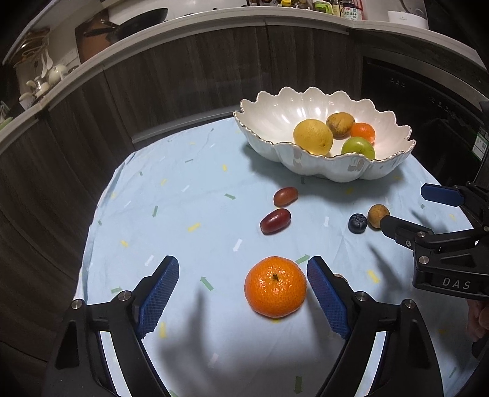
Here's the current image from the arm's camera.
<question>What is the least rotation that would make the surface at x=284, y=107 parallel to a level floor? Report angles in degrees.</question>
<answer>50°</answer>
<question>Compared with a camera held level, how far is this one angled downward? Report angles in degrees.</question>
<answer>45°</answer>
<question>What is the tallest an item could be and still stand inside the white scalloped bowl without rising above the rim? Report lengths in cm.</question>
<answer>6.1 centimeters</answer>
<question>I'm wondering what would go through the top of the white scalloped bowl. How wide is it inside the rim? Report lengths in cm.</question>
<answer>27.8 centimeters</answer>
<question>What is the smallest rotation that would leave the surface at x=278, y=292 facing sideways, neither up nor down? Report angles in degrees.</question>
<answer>68°</answer>
